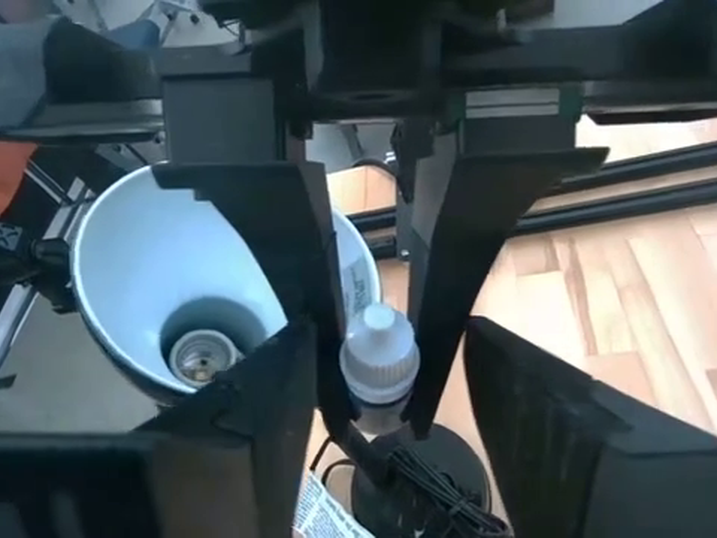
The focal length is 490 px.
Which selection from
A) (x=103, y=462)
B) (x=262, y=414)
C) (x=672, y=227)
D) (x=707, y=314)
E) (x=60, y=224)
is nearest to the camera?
(x=103, y=462)

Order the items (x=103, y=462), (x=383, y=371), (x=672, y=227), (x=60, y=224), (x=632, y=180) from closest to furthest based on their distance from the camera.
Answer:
(x=103, y=462)
(x=383, y=371)
(x=672, y=227)
(x=632, y=180)
(x=60, y=224)

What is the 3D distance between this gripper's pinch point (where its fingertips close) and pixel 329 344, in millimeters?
15

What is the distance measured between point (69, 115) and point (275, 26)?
4.3cm

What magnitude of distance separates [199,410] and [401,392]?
55mm

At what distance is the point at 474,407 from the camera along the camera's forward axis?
10.0 cm

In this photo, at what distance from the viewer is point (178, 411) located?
0.065 m

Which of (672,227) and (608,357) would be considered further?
(672,227)

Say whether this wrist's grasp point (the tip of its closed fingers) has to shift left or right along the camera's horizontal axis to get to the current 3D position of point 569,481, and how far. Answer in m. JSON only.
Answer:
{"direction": "right", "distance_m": 0.022}

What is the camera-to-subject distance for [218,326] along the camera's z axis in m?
0.272

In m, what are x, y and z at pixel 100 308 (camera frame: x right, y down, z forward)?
(-0.098, 0.015, 0.180)

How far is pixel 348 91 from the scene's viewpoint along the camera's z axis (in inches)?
3.72

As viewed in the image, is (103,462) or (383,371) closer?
(103,462)

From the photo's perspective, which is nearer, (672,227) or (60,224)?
(672,227)

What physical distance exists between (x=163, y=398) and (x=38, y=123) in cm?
11.5

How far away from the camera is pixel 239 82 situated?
91mm

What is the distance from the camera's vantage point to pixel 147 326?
0.228 metres

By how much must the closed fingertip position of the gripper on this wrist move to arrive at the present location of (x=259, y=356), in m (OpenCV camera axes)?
(-0.024, -0.003, -0.025)

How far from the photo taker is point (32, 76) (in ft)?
0.270

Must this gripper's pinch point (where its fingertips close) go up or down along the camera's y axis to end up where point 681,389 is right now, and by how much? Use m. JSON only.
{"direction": "down", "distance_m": 0.091}

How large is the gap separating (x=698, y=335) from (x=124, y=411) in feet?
6.073

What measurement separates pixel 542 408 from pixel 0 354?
2.845 m

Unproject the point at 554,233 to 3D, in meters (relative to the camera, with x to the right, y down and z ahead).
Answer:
(0.235, -0.042, 0.588)

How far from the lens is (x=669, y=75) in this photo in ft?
0.325

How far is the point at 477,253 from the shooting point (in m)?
0.107

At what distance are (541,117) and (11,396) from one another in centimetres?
258.2

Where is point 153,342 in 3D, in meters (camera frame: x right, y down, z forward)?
(-0.100, 0.036, 0.233)
